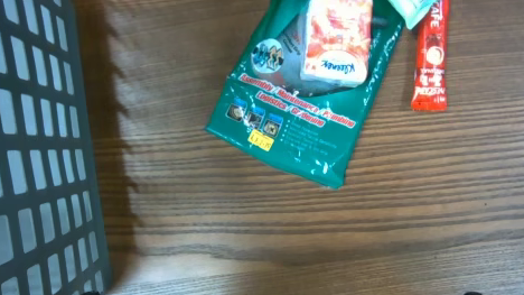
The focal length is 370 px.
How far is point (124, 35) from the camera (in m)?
0.346
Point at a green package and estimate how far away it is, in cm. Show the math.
Position in the image: (289, 116)
Edges: (247, 45), (376, 94)
Size in the image = √((376 - 247)² + (94 - 45)²) = 138 px
Real size ≈ 12.6 cm
Distance = focal length · real size / size in the image = 370 · 12.6 / 138 = 33.8 cm
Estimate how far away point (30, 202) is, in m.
0.227
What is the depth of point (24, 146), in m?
0.227
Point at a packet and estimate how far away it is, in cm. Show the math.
Position in the image: (431, 92)
Edges: (418, 52), (446, 53)
Size in the image = √((446 - 418)² + (53 - 52)²) = 28 px
Real size ≈ 2.6 cm
Distance = focal length · real size / size in the image = 370 · 2.6 / 28 = 34.4 cm
